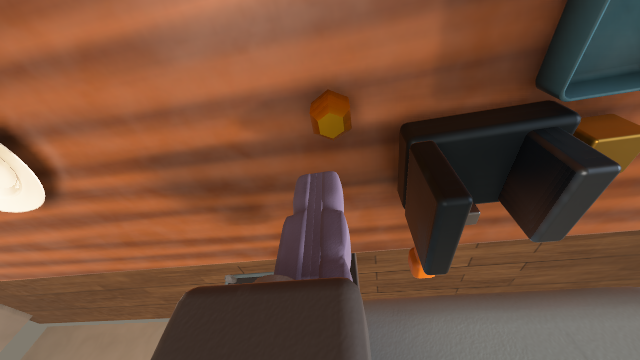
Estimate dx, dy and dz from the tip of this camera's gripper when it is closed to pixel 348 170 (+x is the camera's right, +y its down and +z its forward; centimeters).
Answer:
(3.4, -1.3, 15.4)

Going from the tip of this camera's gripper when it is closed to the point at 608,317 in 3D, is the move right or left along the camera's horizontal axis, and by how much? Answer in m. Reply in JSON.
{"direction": "right", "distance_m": 0.052}

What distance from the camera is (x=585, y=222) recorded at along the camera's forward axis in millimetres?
323

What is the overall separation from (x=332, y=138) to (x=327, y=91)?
4.3 cm

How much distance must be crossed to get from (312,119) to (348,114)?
0.106ft

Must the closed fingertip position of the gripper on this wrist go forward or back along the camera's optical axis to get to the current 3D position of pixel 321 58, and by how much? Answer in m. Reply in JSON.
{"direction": "forward", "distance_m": 0.075}

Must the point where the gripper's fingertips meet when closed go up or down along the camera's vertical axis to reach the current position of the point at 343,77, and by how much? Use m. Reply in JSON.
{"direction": "up", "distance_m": 0.095}

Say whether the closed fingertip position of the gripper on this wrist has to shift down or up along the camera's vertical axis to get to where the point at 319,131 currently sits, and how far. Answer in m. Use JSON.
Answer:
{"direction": "up", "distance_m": 0.046}

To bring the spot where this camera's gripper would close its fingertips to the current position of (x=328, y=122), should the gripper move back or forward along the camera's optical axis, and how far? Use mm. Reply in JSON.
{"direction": "forward", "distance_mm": 78}

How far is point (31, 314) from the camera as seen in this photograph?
3.000m

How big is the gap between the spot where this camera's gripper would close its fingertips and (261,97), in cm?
14.1

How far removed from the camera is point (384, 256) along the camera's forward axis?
183.2 centimetres

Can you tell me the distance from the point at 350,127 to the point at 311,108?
0.040 m

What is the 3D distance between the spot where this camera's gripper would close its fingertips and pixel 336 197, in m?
0.022

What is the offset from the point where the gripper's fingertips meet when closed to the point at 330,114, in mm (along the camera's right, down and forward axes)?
(8, -58, 73)

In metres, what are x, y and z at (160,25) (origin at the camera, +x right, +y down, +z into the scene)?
(-0.129, -0.125, 0.182)

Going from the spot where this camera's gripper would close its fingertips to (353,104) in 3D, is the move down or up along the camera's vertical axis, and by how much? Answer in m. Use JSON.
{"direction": "up", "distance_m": 0.076}

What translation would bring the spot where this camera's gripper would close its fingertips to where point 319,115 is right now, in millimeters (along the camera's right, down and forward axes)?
(-1, -58, 78)

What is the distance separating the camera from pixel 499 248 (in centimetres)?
171.4

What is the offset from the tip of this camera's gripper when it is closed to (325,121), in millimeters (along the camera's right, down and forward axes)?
(4, -53, 78)
